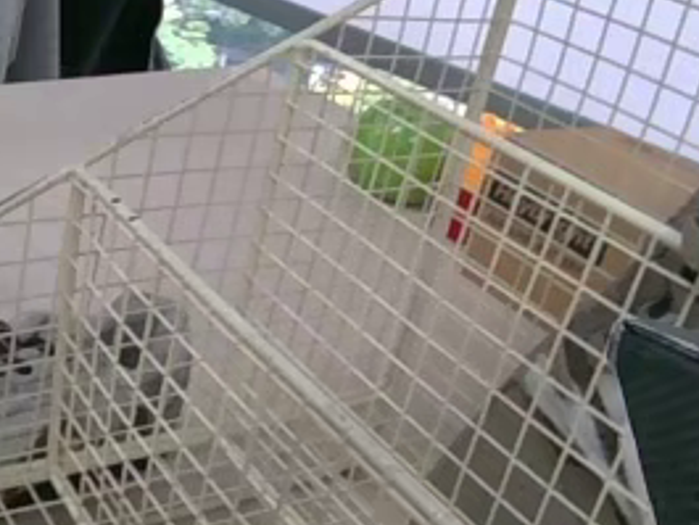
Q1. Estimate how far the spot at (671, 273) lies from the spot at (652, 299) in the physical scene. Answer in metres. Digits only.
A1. 0.012

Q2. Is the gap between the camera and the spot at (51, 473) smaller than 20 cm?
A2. No.

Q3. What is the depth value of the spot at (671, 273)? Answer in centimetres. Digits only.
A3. 21.2

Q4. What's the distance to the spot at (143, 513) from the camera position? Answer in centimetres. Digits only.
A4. 36.8

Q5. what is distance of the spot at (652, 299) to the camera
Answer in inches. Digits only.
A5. 8.7

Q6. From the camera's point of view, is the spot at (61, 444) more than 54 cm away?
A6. No.

